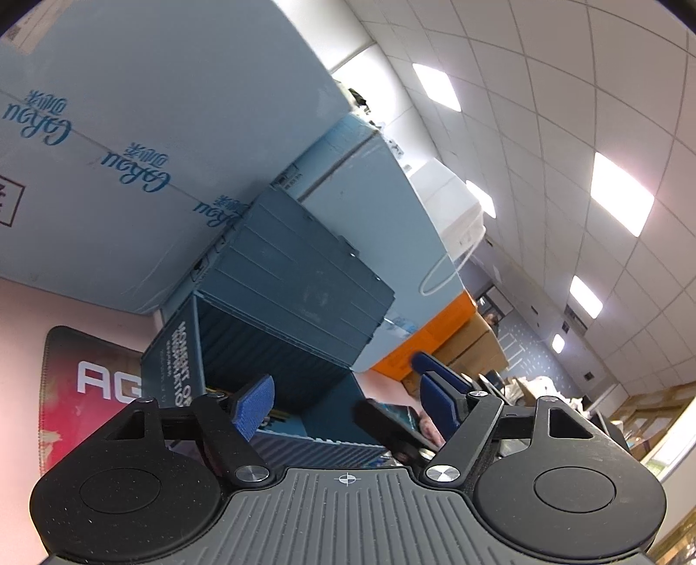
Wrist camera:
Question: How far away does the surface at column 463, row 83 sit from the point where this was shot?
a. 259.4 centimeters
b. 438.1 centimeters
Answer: a

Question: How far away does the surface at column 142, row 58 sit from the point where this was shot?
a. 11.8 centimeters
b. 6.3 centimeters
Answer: a

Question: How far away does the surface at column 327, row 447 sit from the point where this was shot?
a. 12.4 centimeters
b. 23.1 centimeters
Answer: b

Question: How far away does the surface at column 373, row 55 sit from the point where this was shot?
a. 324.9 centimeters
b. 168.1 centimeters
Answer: a

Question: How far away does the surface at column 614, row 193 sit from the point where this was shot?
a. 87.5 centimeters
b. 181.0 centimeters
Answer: b

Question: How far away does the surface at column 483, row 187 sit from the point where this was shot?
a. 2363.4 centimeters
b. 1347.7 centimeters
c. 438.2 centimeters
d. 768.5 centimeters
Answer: c

